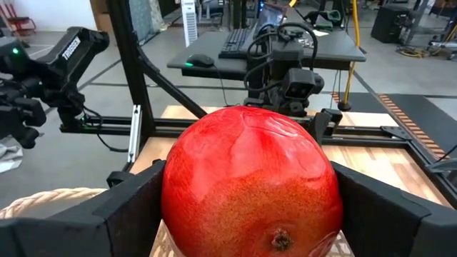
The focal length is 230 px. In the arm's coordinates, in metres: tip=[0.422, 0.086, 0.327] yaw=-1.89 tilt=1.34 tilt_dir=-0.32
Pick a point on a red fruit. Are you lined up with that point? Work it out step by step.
Red fruit: at (251, 200)
Spot straight below the gripper: (249, 169)
Error right in the image ≈ -0.003 m
Error up in the image ≈ -0.033 m
Image right, in the arm's axes = (cos(yaw), sin(yaw)) = (cos(-1.89), sin(-1.89)) = (-0.314, -0.949)
Image up, in the arm's axes = (-sin(yaw), cos(yaw)) = (0.949, -0.314)
Move = error right × image right + error up × image up = -0.003 × (-0.314, -0.949) + (-0.033) × (0.949, -0.314) = (-0.030, 0.013) m
Goal = tip + move = (0.422, 0.086) + (-0.030, 0.013) = (0.392, 0.099) m
Distance to move = √((-0.030)² + 0.013²) = 0.033 m
Lined up (within 0.02 m)? 0.033 ≥ 0.02, so no
